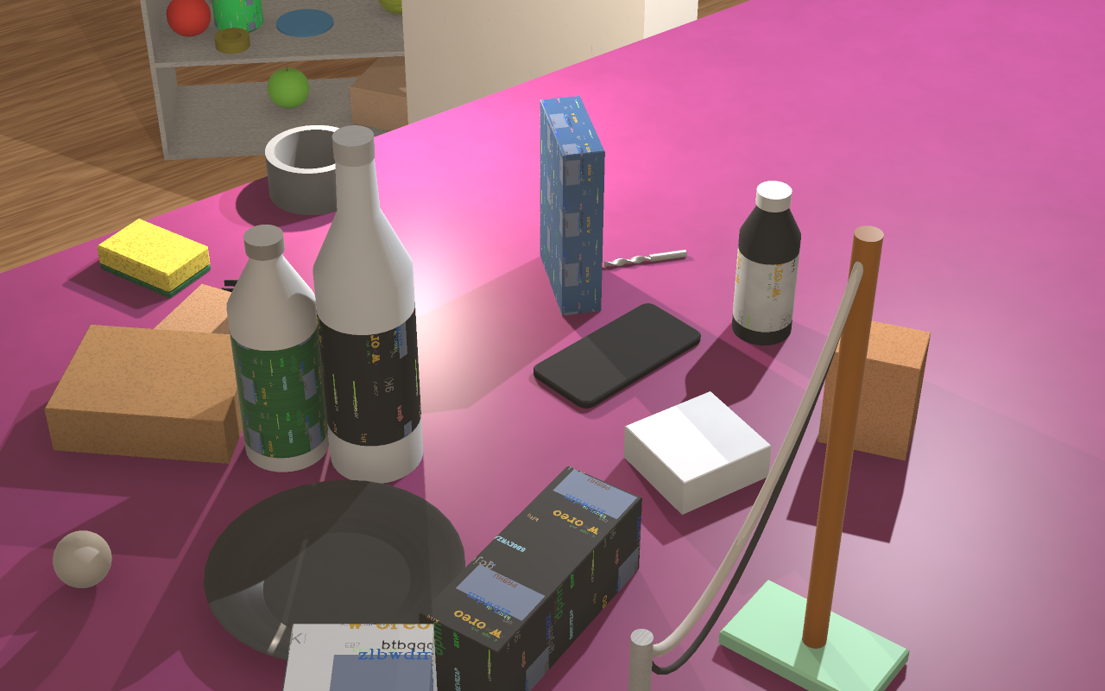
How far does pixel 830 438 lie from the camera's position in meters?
1.14

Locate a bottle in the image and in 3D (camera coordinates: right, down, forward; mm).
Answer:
(367,326), at (-139, -15, 1316)

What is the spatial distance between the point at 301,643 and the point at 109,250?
0.71 m

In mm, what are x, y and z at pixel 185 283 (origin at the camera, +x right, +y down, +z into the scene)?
(-342, -57, 1625)

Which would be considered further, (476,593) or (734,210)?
(734,210)

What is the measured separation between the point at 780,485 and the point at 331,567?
1.334 ft

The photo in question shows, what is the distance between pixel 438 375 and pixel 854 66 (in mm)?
718

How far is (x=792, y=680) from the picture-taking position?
124.0 centimetres

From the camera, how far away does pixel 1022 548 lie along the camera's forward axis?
1.35m

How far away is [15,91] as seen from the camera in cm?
321.4

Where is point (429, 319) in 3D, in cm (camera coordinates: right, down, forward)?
(-11.2, -2.4, 159.1)

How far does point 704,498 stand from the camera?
4.549ft

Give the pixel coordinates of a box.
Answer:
(571, 204)

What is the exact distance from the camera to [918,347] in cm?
140.1

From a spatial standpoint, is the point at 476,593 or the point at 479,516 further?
the point at 479,516

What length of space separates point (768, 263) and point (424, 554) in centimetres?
40.6

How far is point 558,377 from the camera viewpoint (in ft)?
4.95

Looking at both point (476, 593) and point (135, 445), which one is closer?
point (476, 593)

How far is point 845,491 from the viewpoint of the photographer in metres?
1.16
